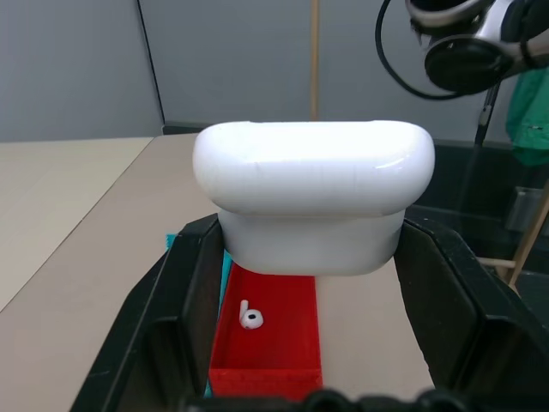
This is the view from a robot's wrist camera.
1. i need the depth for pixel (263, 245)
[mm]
90
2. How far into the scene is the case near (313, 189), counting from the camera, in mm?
71
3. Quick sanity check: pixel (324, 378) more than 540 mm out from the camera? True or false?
false
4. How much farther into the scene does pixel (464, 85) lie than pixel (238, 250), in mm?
197
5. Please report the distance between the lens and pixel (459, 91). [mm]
299
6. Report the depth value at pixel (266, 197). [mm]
73
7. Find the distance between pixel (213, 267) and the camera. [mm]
83
